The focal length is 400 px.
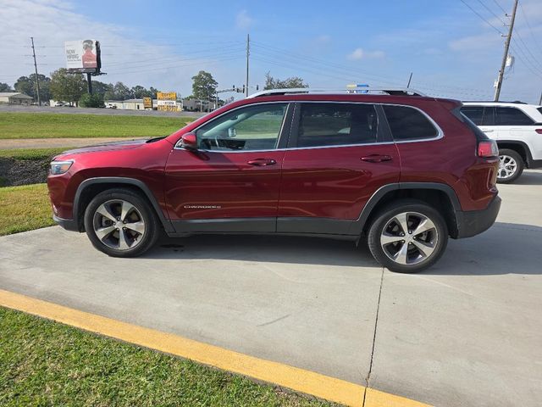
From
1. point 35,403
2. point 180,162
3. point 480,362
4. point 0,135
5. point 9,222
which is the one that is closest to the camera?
point 35,403

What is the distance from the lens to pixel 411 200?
157 inches

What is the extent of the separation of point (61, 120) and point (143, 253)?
108 ft

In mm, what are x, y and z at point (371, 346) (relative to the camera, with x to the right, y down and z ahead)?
(718, 1021, 2848)

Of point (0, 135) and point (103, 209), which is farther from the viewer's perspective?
point (0, 135)

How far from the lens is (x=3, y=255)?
170 inches

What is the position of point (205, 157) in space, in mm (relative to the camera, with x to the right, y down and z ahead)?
(-659, -464, 3996)

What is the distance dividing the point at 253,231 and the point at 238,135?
1.01 m

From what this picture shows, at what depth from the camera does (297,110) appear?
4.06 metres

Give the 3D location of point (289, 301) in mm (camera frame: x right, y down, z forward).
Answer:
(158, 850, 3457)

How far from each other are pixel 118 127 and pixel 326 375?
2917 cm

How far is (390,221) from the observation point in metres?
4.02

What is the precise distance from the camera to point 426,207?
3.94 metres

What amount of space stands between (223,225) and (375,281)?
5.33 ft

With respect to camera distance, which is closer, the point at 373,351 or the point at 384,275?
the point at 373,351

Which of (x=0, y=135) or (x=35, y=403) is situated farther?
(x=0, y=135)

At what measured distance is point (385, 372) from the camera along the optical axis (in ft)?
8.45

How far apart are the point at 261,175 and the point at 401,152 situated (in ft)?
4.58

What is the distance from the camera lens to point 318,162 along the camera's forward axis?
3904 mm

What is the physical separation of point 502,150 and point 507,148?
17cm

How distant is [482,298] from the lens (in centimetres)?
363

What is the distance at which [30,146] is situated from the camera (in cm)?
1390

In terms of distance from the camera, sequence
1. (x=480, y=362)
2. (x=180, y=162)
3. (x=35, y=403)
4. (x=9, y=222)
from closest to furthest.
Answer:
(x=35, y=403), (x=480, y=362), (x=180, y=162), (x=9, y=222)
